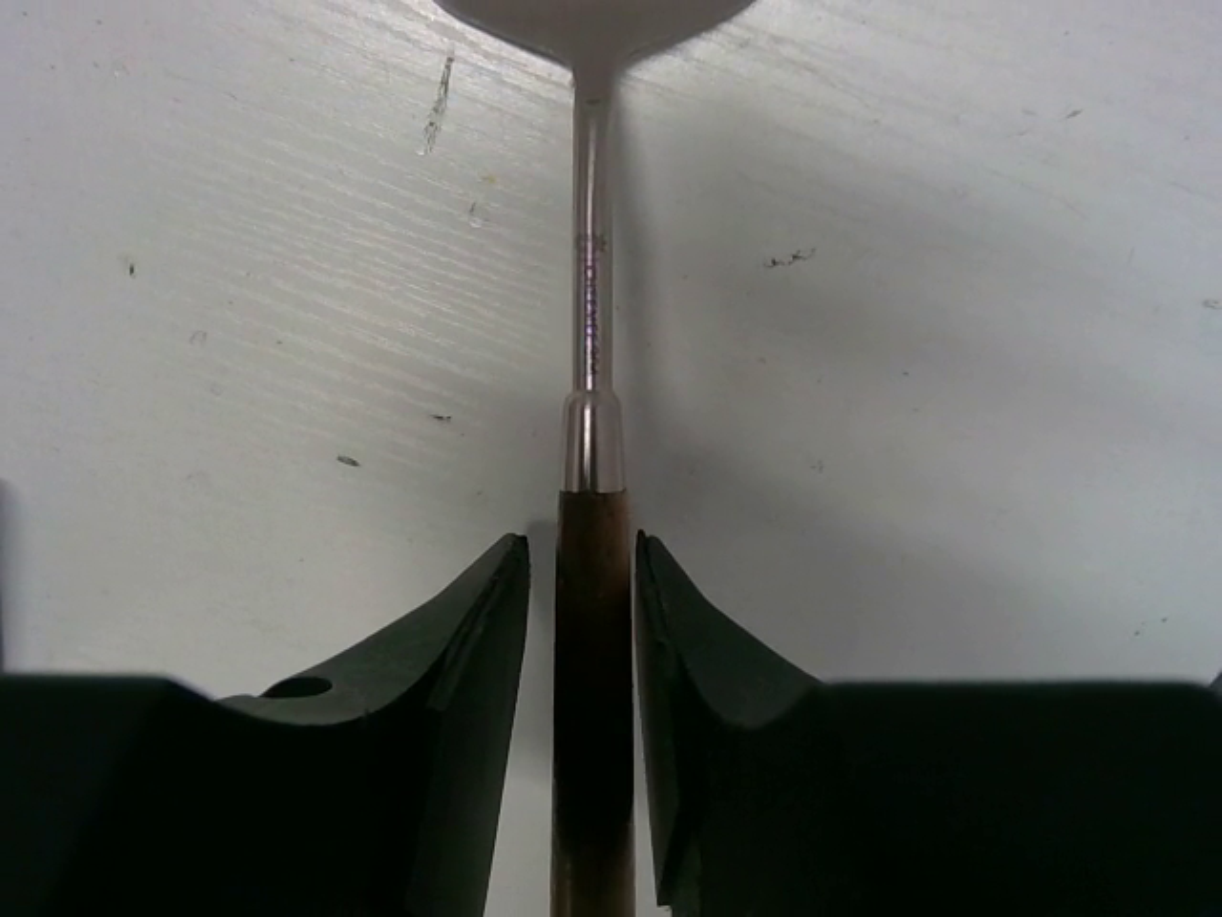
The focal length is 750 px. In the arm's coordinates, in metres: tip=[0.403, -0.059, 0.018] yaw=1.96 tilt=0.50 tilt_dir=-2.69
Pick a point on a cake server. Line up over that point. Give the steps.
Cake server: pixel (592, 631)
Spot straight below the gripper: (580, 553)
Gap right in the image ≈ 0.003 m
Gap up in the image ≈ -0.005 m
Image right, in the arm's axes = (cos(yaw), sin(yaw)) = (cos(1.96), sin(1.96)) = (-0.379, 0.925)
Image up, in the arm's axes = (-sin(yaw), cos(yaw)) = (-0.925, -0.379)
Move = gap right * image right + gap up * image up = 0.003 * (-0.379, 0.925) + (-0.005) * (-0.925, -0.379) = (0.003, 0.005) m
Goal = tip + move = (0.403, -0.059) + (0.003, 0.005) = (0.406, -0.054) m
Distance to move = sqrt(0.003^2 + 0.005^2) = 0.006 m
Lined up before moving (within 0.02 m)? 0.006 < 0.02, so yes
